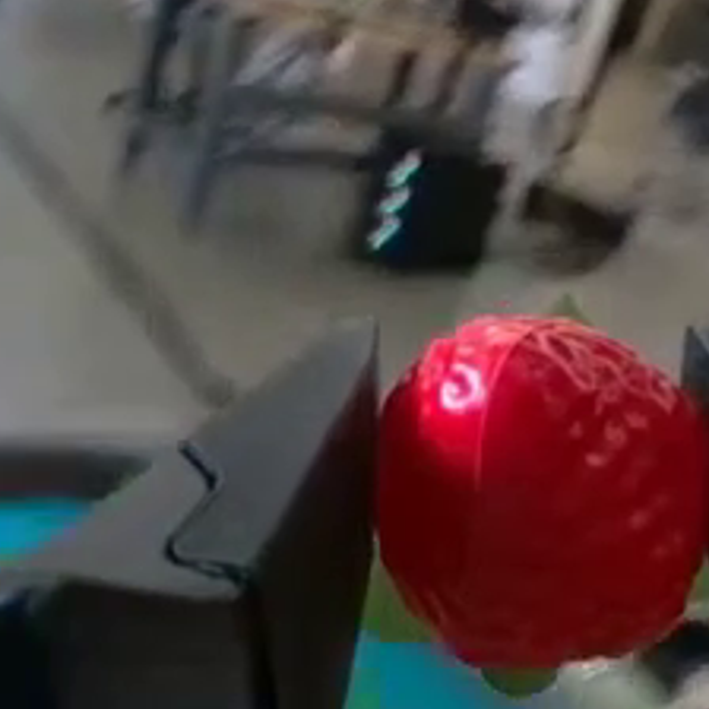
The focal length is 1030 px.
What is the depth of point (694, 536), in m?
0.092
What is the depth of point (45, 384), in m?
2.456
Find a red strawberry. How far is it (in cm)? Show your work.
Location: (545, 438)
Edges: (544, 318), (544, 666)
Span in the image = 666 - 318 = 348 px
True span ≈ 3.1 cm
Depth = focal length * true span / span in the image = 1030 * 3.1 / 348 = 9.2 cm
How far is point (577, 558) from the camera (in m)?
0.087
